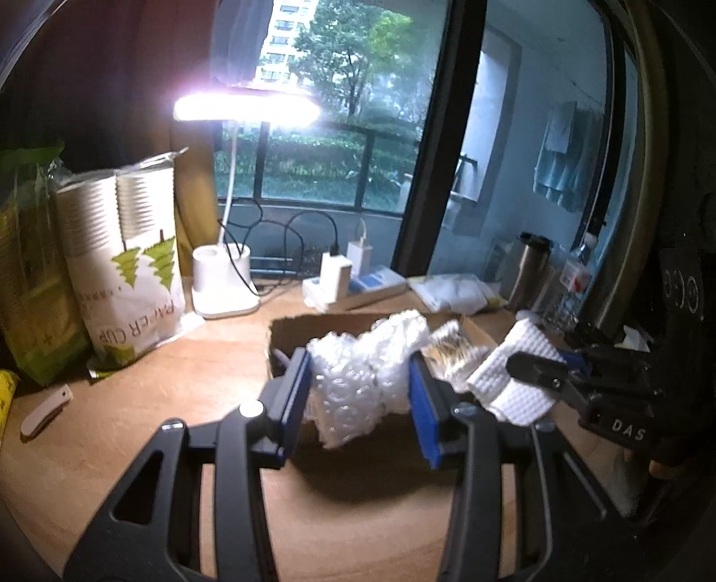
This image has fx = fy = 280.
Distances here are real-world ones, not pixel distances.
Query: How far is the point at (196, 326) to the point at (479, 384)?
Result: 13.5 inches
Query: Next: depth of the point at (437, 108) minus depth of the point at (254, 75).
Result: 4.0 inches
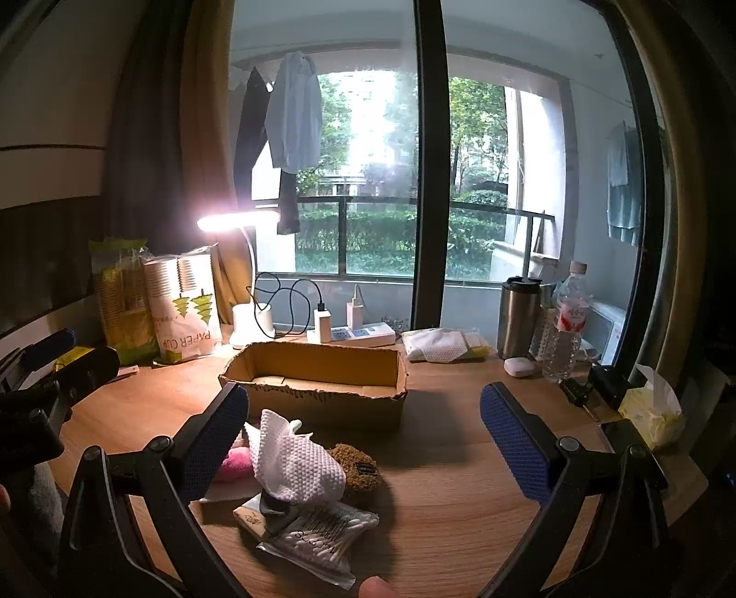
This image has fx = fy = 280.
Query: How far is the point at (169, 243) to the point at (129, 216)?
Result: 5.8 inches
Query: Next: depth of the point at (328, 113) minus depth of the point at (169, 243).
Result: 3.3 inches
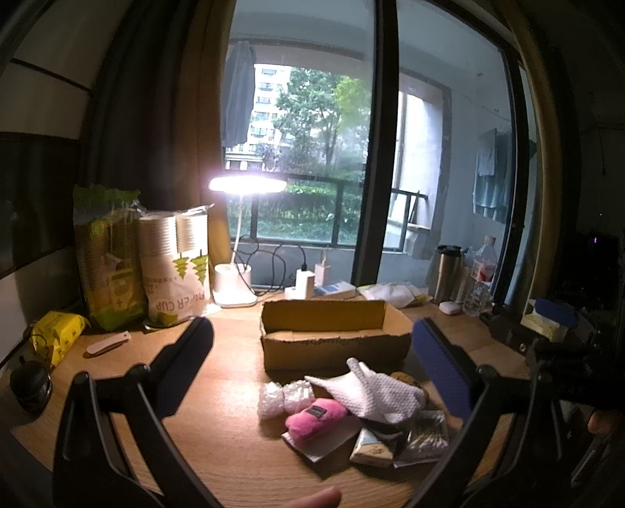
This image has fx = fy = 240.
Query: How far is the point at (117, 203) to the point at (376, 412)?
Result: 19.2 inches
Query: Next: depth of the point at (273, 290) minus depth of the point at (280, 307).
Result: 7.2 inches
